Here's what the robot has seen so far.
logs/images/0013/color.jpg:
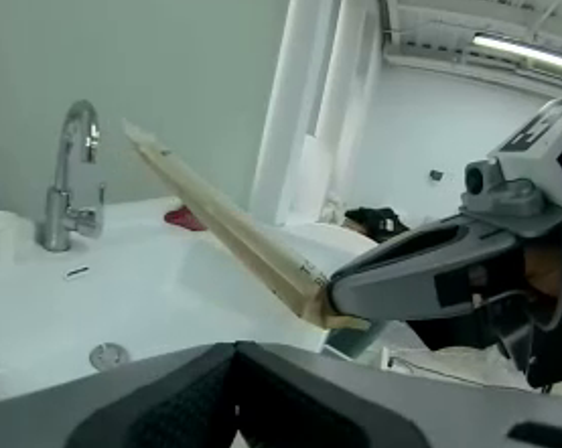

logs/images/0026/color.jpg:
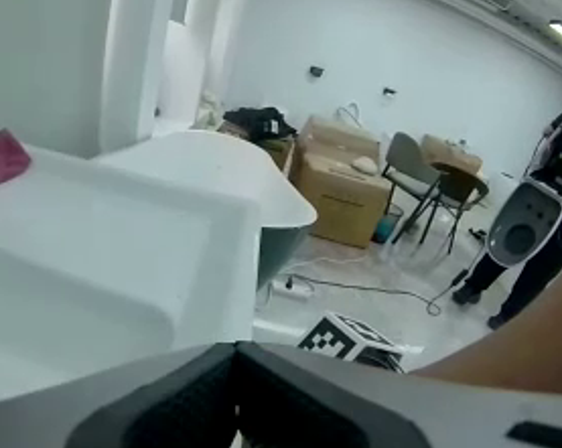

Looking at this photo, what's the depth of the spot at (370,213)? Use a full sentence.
The range from the camera to the spot at (370,213) is 79.0 inches.
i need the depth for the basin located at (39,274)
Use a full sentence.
From where the picture was taken, the basin located at (39,274) is about 9.7 inches away.
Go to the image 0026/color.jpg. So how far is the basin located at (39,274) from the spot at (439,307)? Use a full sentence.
The distance from the basin located at (39,274) to the spot at (439,307) is 83.1 inches.
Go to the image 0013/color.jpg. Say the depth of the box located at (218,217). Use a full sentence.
Measured from the camera, the box located at (218,217) is 7.8 inches away.
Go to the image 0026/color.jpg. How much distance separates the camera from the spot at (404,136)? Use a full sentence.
In camera coordinates, the spot at (404,136) has a depth of 86.3 inches.
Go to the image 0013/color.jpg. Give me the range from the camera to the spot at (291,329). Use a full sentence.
Measured from the camera, the spot at (291,329) is 23.7 inches away.
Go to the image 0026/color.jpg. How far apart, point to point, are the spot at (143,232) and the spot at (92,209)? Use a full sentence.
A string stretched from the spot at (143,232) to the spot at (92,209) would measure 3.1 inches.
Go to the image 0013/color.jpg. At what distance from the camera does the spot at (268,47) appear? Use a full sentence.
Along the camera's viewing axis, the spot at (268,47) is 54.9 inches out.
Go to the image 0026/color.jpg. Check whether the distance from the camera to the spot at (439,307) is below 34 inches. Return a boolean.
false
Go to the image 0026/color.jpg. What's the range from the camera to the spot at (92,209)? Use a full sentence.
The distance between the lens and the spot at (92,209) is 13.5 inches.
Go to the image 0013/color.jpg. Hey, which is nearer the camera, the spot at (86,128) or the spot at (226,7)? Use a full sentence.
Depth-wise, of the spot at (86,128) and the spot at (226,7), the nearer is the spot at (86,128).
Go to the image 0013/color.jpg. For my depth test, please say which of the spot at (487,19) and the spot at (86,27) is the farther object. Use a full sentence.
Looking at the spot at (487,19) and the spot at (86,27), the one further back is the spot at (487,19).
